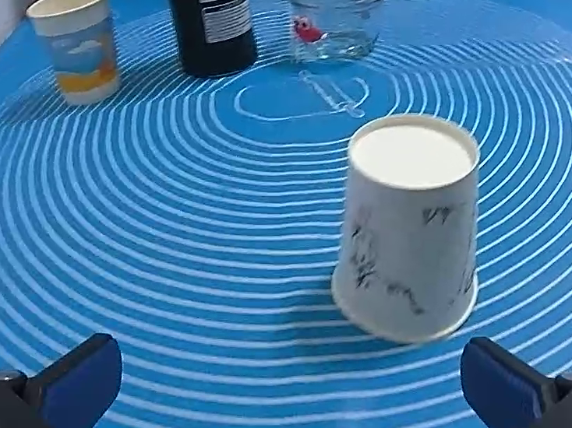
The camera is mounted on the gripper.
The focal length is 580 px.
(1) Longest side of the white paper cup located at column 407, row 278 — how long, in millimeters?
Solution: around 97 mm
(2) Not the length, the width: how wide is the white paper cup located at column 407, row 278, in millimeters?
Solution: Close to 53 mm.
